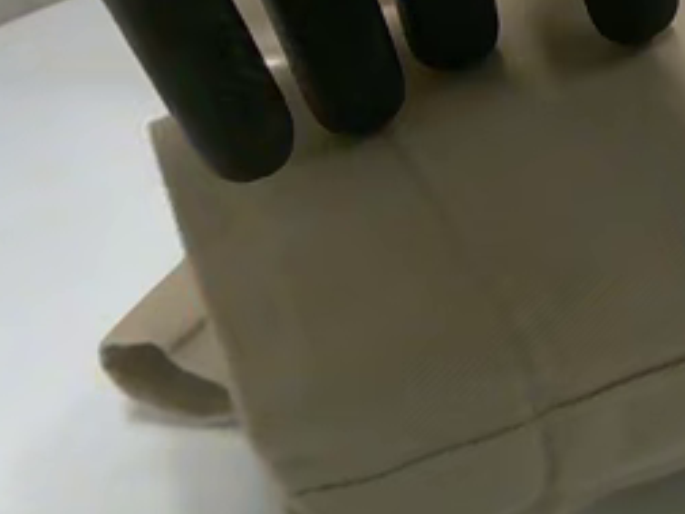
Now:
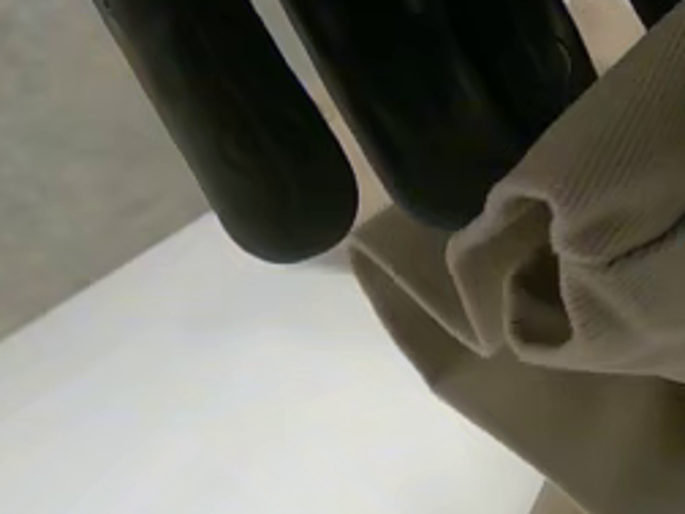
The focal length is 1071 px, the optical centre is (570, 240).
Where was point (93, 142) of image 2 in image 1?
out of view
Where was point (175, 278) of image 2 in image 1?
[29, 47]
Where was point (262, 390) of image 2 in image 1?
[90, 152]
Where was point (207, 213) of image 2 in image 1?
out of view
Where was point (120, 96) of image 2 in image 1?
out of view
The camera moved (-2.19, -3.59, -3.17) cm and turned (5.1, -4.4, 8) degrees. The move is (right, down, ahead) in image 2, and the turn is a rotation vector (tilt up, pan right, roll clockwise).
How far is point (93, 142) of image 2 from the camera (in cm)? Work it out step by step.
Match in image 1: out of view, so can't triangulate
Depth by eye ≈ 70.3 cm
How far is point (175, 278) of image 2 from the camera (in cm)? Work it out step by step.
Match in image 1: (29, 47)
Lens distortion: small
With the camera's turn undone = (29, 47) rotated by (-5.1, 4.4, -8) degrees = (119, 217)
Disparity in y = 217 - 278 = -61 px
Pixels from centre = 217 - 240 = -23 px
Depth = (focal length * move down - pixels from centre * move ahead) / disparity = (1071 * (-3.59) - (-23) * (-3.17)) / (-61) = (-3844.89 - 72.91) / (-61) = -3917.8 / (-61) = 64.2 cm
